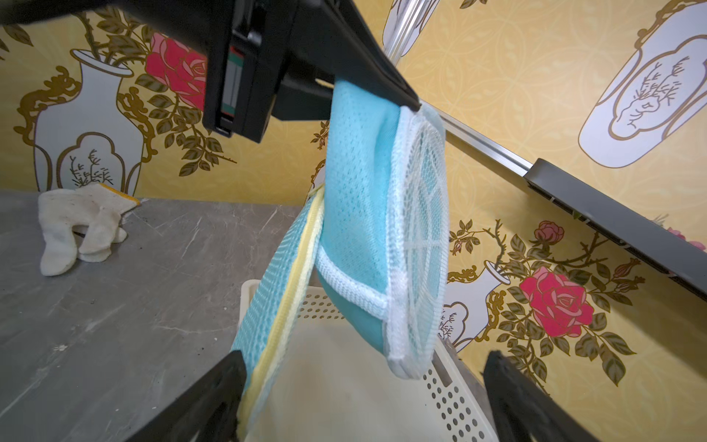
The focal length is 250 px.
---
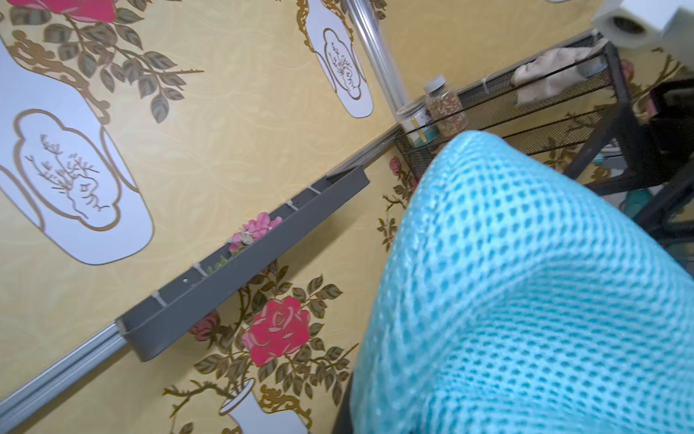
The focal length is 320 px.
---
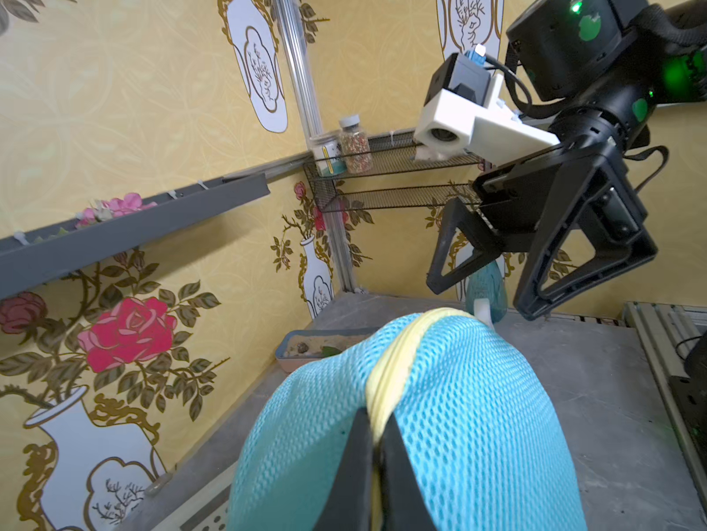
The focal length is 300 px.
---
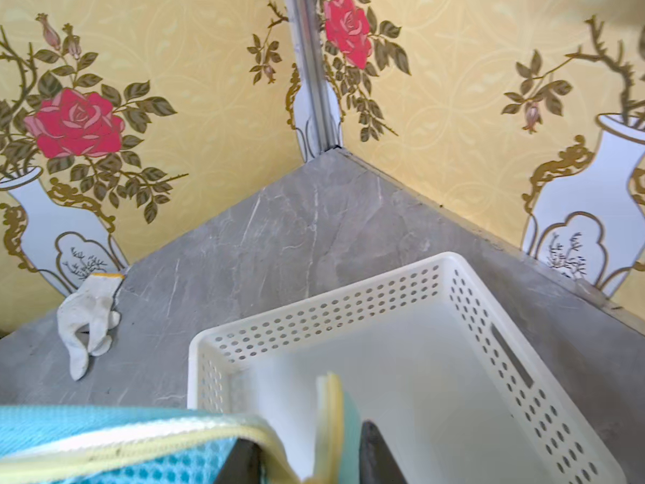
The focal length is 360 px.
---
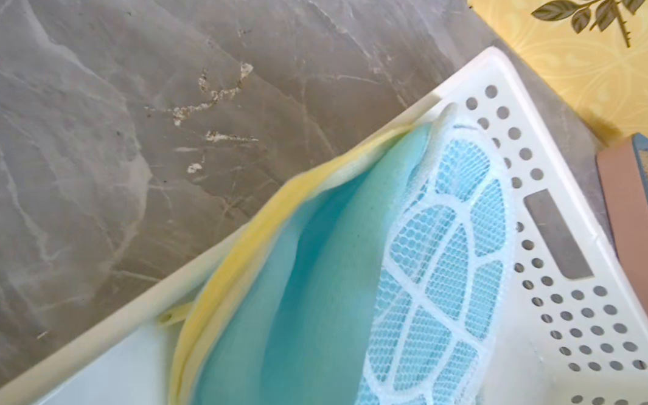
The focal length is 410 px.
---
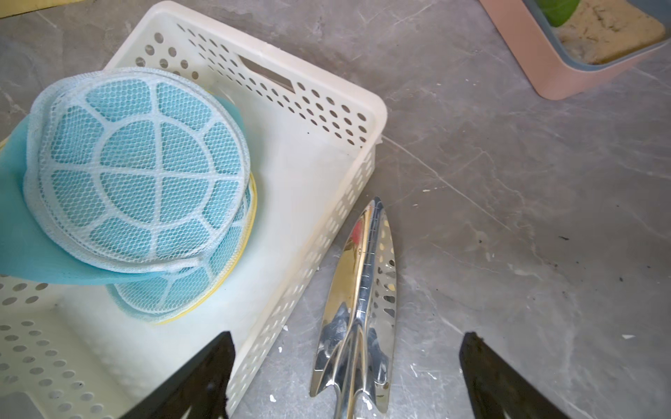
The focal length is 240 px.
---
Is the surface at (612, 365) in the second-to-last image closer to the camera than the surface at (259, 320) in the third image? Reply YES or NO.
YES

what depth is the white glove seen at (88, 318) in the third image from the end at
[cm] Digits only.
56.2

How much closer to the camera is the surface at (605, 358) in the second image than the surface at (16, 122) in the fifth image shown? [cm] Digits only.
9.6

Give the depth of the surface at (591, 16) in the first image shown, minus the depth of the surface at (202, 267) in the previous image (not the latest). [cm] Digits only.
33.8

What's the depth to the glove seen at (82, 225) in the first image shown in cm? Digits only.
36.6

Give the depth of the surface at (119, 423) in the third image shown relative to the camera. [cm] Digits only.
48.9

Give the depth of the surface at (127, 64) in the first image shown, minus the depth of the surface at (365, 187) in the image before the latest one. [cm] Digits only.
26.7

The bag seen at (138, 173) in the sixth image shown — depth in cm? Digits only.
21.8

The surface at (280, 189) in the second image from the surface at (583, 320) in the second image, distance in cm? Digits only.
58.6

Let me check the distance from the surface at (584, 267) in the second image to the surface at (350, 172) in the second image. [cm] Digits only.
47.9

